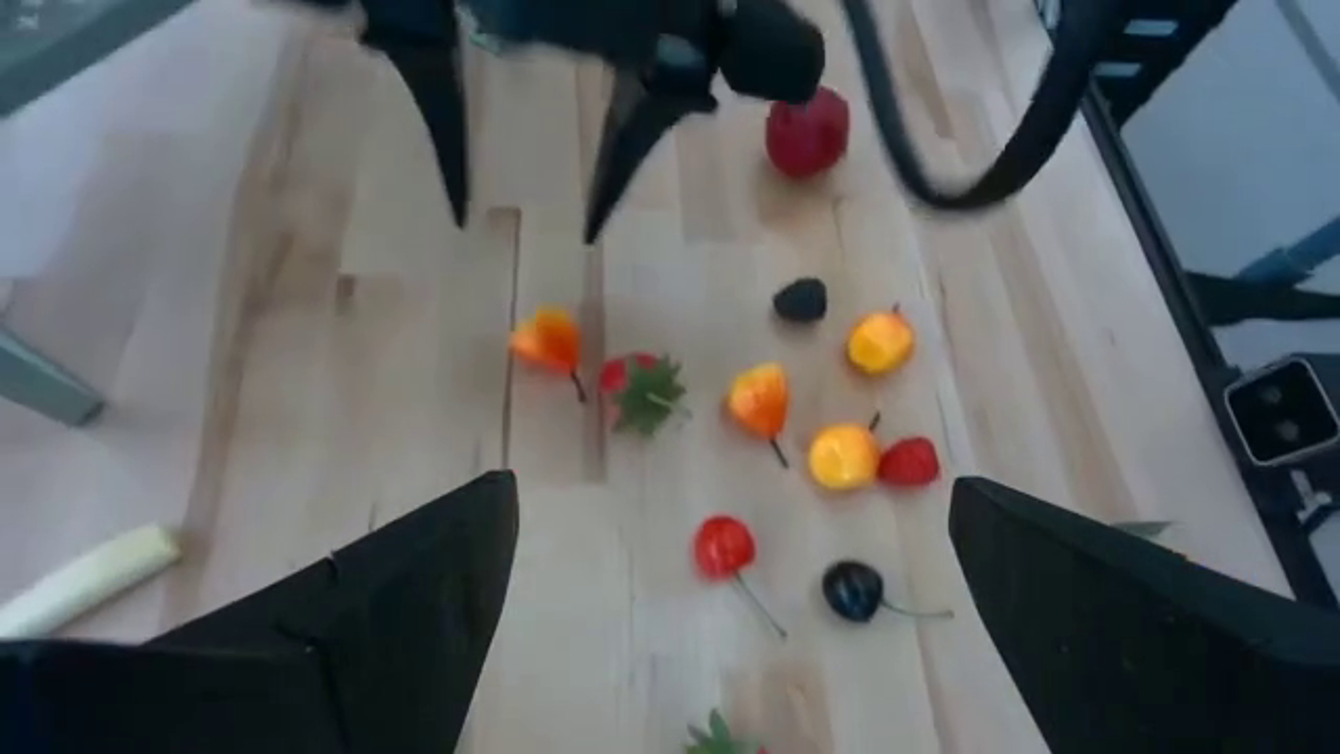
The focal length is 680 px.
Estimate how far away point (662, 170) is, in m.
0.385
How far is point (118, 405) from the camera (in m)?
0.295
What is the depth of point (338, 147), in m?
0.369
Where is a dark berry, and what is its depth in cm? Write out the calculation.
Pixel: (798, 300)
Edge pixels: (771, 300), (825, 300)
Apparent span = 825 - 771 = 54 px
True span ≈ 2.7 cm
Depth = focal length × true span / apparent span = 680 × 2.7 / 54 = 34.0 cm
